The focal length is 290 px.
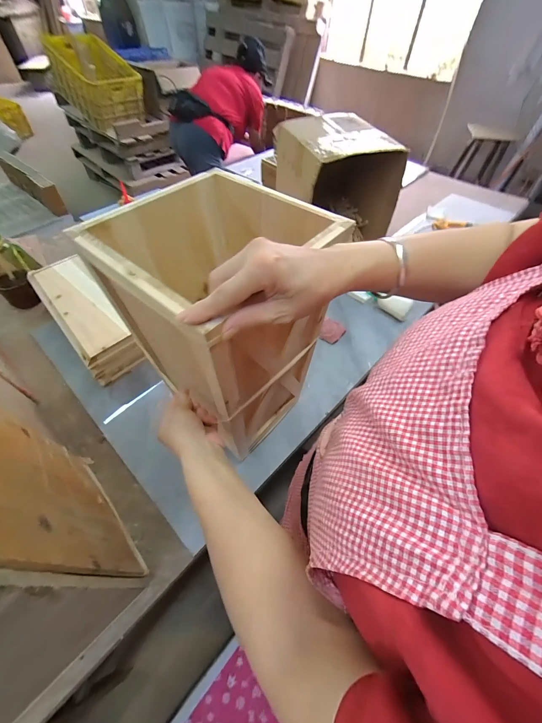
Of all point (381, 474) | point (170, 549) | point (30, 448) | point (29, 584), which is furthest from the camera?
point (170, 549)

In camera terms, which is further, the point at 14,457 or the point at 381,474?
the point at 14,457

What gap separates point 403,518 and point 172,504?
1.864 feet

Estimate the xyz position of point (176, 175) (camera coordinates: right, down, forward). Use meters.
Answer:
(-0.775, -1.524, 2.386)

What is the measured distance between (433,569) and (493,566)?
22mm

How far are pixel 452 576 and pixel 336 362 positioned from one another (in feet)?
2.31

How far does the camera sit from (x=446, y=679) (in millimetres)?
93

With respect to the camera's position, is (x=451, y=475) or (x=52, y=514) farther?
(x=52, y=514)

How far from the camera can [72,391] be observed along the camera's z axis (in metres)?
0.75

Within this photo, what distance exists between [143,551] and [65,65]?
9.328 feet

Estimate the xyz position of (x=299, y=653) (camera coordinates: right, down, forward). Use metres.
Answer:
(0.020, 0.204, 0.204)

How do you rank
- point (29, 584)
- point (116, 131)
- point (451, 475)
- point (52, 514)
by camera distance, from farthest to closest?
point (116, 131) → point (52, 514) → point (29, 584) → point (451, 475)

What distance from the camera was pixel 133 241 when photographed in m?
0.41

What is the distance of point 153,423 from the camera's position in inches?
29.65

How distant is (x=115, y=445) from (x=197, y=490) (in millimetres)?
441

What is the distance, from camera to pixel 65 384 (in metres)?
0.75

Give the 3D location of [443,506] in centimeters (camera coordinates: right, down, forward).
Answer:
(7.8, 6.5, 13.2)

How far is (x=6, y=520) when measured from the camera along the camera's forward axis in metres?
0.28

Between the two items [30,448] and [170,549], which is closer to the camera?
[30,448]

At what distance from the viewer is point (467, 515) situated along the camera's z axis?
12.4cm

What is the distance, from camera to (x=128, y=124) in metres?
2.02

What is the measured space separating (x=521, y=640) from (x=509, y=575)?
19 mm

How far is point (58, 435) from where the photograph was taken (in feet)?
2.17
